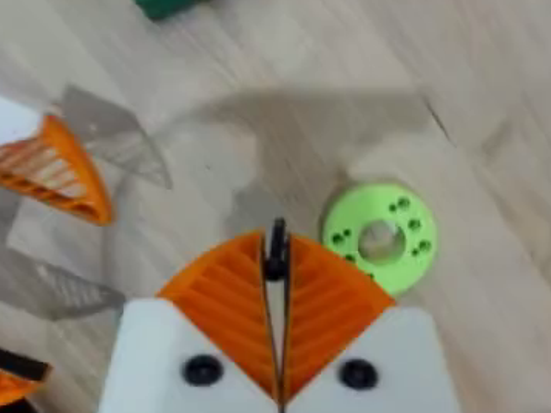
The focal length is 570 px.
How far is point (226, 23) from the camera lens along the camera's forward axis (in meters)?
0.423

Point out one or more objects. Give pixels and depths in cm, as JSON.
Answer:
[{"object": "thin dark screw", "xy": [275, 245], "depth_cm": 18.3}, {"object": "green disc", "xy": [380, 239], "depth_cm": 45.8}]

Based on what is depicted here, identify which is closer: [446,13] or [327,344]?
[327,344]

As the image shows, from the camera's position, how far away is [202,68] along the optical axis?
428 mm

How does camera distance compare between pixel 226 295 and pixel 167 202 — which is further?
pixel 167 202

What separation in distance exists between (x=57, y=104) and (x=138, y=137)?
0.064 meters

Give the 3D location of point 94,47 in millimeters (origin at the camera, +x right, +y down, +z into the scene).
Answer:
(-134, -118, 420)

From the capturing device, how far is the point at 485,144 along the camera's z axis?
45.3cm

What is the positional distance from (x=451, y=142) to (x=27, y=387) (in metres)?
0.345

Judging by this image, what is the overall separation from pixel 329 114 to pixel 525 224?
186mm

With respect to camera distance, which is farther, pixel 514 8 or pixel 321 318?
pixel 514 8

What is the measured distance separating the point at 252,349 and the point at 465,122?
35.0 cm

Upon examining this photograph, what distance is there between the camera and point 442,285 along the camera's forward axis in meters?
0.471

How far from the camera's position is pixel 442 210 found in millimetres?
460

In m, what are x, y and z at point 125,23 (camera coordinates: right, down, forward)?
(-0.110, -0.135, 0.418)

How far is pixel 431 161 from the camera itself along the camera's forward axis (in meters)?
0.452

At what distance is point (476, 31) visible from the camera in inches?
17.20

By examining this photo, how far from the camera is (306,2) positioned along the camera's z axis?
1.393 feet
